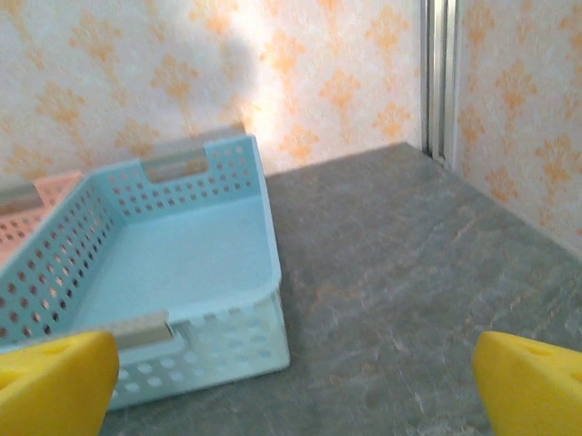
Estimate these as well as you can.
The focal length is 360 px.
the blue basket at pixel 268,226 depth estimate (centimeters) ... 25
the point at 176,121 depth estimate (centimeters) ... 47
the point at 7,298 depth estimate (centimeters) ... 26
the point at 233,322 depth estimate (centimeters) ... 20
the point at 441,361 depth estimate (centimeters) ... 23
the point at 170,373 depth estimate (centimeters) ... 23
